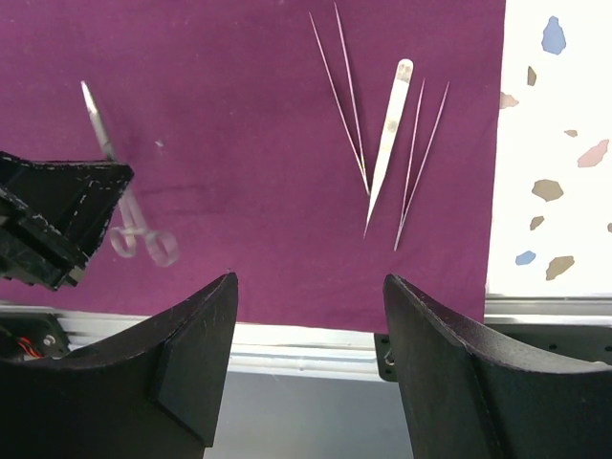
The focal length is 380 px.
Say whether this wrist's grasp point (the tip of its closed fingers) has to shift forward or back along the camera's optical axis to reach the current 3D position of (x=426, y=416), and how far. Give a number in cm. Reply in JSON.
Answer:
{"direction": "back", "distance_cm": 5.5}

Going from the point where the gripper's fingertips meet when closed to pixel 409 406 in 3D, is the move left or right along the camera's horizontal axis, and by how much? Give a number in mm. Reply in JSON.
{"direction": "right", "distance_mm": 30}

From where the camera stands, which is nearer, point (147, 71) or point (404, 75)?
point (404, 75)

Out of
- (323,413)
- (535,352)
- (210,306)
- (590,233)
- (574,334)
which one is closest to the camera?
(535,352)

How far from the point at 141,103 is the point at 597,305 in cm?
40.5

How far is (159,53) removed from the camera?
0.283 m

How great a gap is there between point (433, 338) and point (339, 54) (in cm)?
22.2

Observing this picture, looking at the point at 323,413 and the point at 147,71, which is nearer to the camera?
the point at 147,71

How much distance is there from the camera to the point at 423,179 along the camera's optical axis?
28.1cm

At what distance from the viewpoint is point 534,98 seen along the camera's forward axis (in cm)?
24.1

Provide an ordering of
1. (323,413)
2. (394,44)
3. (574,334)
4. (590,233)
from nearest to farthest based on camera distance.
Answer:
(394,44) → (590,233) → (574,334) → (323,413)

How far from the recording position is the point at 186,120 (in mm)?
304

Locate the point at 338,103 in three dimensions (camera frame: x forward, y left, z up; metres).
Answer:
(0.268, -0.017, 0.094)

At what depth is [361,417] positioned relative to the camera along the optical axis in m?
0.426

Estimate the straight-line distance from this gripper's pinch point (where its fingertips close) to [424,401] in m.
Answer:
0.066

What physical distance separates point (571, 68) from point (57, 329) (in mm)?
596

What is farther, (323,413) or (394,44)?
(323,413)

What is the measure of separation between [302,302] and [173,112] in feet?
0.670

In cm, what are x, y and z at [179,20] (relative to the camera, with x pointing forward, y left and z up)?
(26.8, 9.7, 15.5)

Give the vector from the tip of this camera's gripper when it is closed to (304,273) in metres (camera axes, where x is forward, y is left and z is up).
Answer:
(0.199, 0.007, -0.018)

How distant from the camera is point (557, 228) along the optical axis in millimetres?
277

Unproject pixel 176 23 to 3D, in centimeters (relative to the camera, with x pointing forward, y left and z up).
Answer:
(26.9, 9.9, 15.3)

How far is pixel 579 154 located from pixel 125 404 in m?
0.294

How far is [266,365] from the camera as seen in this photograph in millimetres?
423

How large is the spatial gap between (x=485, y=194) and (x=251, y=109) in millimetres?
187

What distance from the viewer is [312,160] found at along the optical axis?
295 mm

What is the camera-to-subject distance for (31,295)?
1.539 ft
